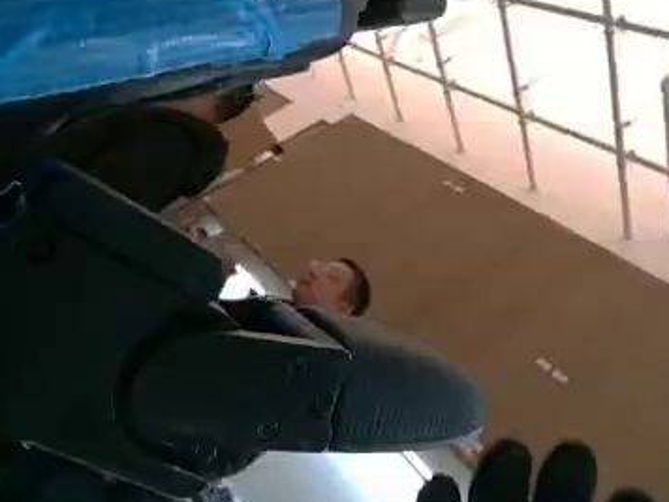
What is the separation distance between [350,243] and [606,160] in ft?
3.98

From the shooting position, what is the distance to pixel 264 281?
2987mm

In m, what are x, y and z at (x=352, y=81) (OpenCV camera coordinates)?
(0.105, -0.990, 4.246)

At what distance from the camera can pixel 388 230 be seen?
292.4 centimetres

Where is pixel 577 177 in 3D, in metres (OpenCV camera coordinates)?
(1.095, -0.331, 3.270)

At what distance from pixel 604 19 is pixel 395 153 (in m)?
1.05

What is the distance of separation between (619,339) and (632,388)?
0.18 m

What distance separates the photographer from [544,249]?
254.6cm

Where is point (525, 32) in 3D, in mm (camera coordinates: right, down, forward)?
(876, -1001, 3287)

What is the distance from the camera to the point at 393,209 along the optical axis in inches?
118.50

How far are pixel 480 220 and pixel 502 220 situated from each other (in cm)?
8.7

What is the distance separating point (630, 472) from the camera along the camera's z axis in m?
1.84

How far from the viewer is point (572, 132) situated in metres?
3.22

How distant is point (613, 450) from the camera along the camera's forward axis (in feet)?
6.25

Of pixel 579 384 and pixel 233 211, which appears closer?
pixel 579 384

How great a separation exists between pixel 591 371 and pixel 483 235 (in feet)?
2.41

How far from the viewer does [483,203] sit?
2.84 metres

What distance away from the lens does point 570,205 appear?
128.25 inches

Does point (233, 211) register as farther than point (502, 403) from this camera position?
Yes

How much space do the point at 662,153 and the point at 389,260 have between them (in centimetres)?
123.0
